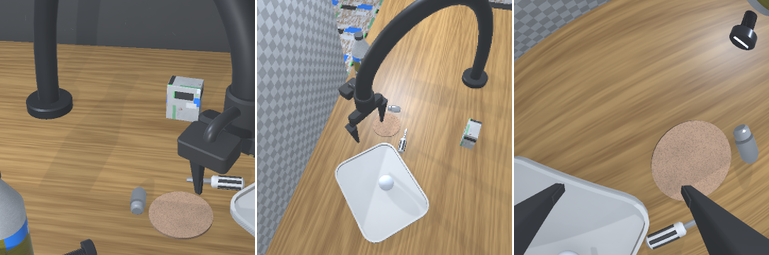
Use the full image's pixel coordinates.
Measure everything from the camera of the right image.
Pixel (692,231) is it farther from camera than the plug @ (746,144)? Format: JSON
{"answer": true}
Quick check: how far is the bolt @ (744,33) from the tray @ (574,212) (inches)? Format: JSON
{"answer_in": 10.6}
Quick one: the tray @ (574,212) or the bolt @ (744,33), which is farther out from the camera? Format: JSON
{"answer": "tray"}
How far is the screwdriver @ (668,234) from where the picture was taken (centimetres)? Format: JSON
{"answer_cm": 17.9}
